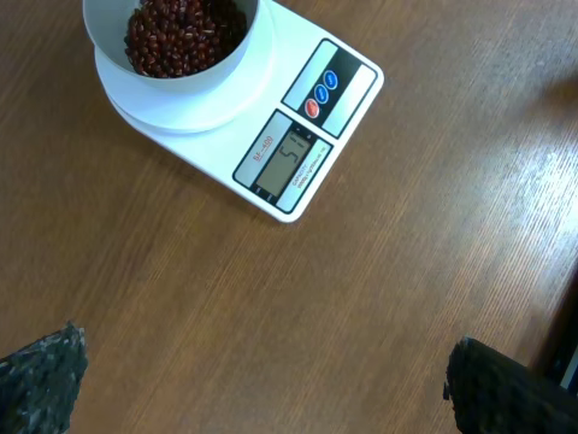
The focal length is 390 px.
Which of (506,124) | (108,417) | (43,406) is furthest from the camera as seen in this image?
(506,124)

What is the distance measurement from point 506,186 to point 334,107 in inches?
6.26

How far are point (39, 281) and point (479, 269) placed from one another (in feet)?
1.19

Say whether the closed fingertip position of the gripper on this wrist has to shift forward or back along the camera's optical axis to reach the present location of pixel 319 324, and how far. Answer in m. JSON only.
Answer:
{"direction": "forward", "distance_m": 0.219}

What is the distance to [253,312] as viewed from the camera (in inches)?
12.36

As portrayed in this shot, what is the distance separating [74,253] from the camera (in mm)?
318

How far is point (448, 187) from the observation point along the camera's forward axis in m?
0.33

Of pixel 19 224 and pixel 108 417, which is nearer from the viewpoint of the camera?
pixel 108 417

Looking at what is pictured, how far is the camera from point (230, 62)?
0.27 meters

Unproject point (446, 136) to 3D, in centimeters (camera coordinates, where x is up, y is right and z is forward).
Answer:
(6.8, 13.4, 33.8)

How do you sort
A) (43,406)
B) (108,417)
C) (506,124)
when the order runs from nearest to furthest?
(43,406), (108,417), (506,124)

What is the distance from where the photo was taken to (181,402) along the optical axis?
0.30m

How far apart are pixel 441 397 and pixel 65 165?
0.36m

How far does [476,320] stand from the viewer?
0.32m

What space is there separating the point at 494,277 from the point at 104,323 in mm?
319

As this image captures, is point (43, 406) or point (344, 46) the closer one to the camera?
point (43, 406)

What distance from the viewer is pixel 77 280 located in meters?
0.32

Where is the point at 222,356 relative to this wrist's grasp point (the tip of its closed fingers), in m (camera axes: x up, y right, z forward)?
(-0.077, -0.048, 0.214)

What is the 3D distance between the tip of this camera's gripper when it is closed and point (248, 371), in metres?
0.23

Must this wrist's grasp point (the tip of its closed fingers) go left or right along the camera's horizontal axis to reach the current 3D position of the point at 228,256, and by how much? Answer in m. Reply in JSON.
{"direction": "left", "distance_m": 0.045}

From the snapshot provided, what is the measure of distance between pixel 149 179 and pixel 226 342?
0.15 m

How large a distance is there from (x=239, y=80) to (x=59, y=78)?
0.17m

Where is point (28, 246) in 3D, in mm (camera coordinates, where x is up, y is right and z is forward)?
(-25, -220, 318)

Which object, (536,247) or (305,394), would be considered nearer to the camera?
(305,394)

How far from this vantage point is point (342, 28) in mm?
351

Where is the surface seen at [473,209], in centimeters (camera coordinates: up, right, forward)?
(0.7, 15.3, 33.0)

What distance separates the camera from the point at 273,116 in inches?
12.38
